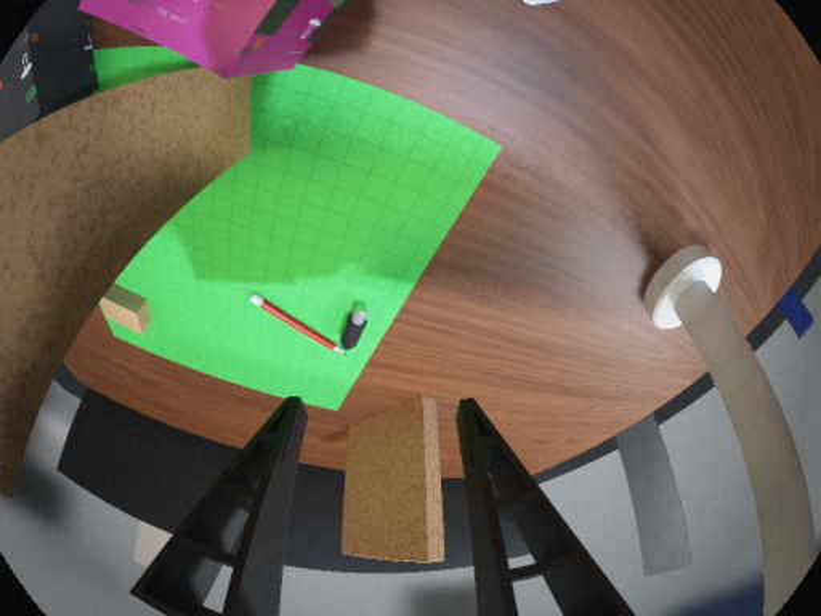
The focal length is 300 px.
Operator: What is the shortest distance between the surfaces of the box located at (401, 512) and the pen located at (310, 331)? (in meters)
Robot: 0.108
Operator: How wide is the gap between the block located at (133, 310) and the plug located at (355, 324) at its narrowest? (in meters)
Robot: 0.198
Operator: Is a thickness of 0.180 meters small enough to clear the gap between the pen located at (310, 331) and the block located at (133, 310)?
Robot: no
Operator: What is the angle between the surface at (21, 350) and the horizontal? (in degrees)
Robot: 90
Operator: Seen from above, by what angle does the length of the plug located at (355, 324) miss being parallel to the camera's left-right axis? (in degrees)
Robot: 67
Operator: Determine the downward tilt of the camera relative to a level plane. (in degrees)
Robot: 44
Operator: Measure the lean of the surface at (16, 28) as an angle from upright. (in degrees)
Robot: 90
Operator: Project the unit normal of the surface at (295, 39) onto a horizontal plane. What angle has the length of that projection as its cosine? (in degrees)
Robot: 0
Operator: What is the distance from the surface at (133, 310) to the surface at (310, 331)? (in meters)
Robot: 0.179
